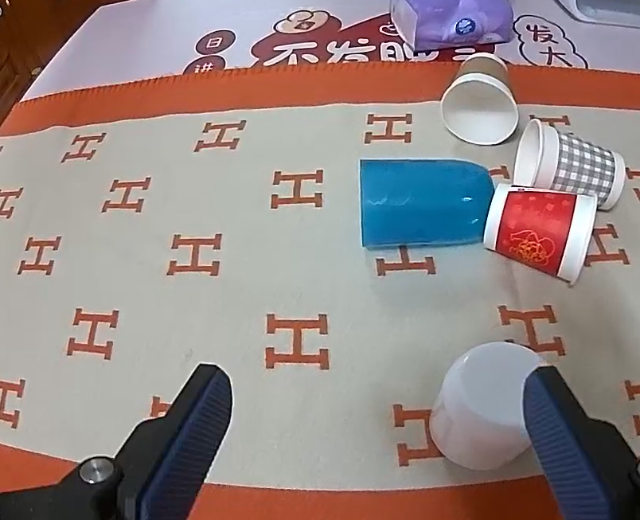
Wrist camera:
**what is distance of the white cup at 483,413 to the camera
[cm]**
roughly 22.5 centimetres

**How far is the blue cup at 421,213 to the grey checked cup at 567,164? [cm]**
roughly 13.2 centimetres

**What's the front-to-back distance from the blue cup at 421,213 to the purple tissue pack at 450,11, relative to the camera? [cm]**
roughly 16.8 centimetres

**Estimate the distance from the camera to the brown paper cup at 477,99. [cm]**
roughly 42.3 centimetres

**Could you estimate how far the red cup at 538,231 is from the camera? [cm]**
roughly 32.7 centimetres

**Please verify whether the lens is less than 20 centimetres from the grey checked cup at 567,164. True or false?**
false

**closer one? pixel 112,412 / pixel 63,92**
pixel 112,412

